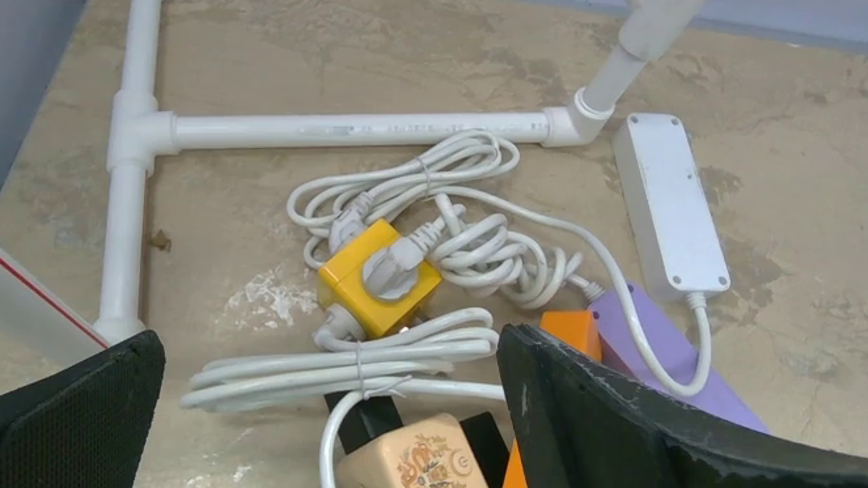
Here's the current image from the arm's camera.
To place the white power strip at the white plug, the robot would have to move it horizontally to the left in the image.
direction to move the yellow socket cube at (358,262) to reach the white power strip, left or right: right
